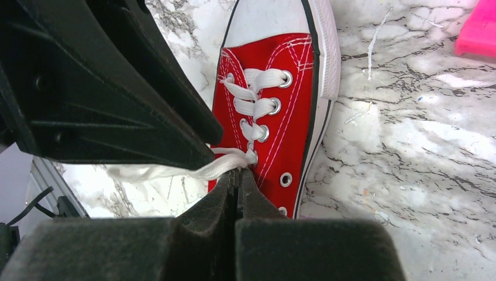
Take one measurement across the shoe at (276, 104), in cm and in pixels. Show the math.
Physical span ≈ 8.4 cm
Endpoints: (214, 96), (330, 111)
Span in the image = √((330 - 214)² + (111 - 96)²) = 117 px
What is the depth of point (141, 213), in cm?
29.7
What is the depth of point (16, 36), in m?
0.086
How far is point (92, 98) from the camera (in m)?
0.109
